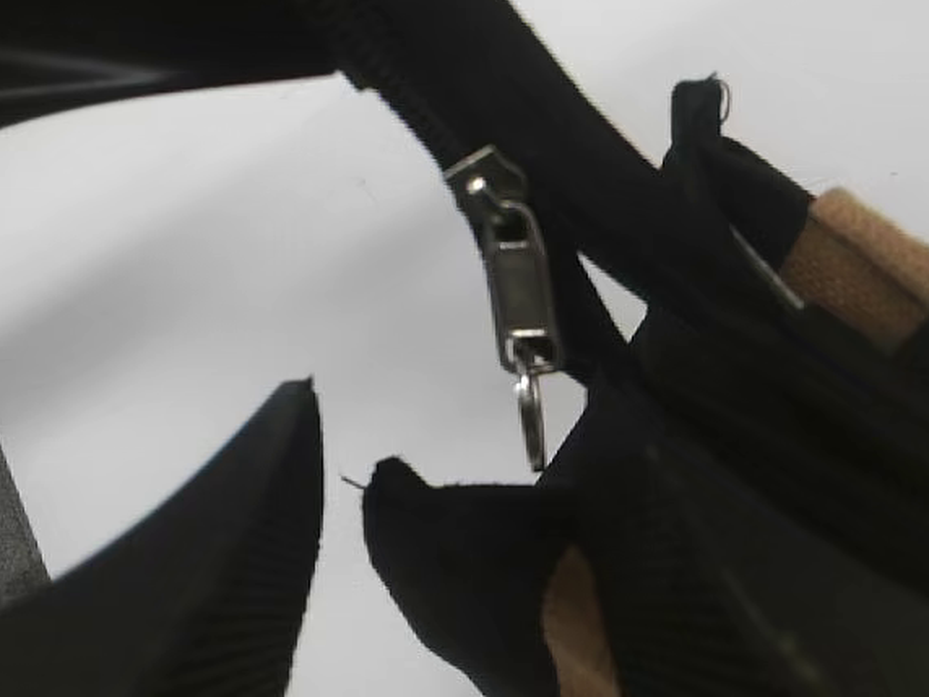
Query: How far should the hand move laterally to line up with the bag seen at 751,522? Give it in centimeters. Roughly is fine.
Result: right by 3
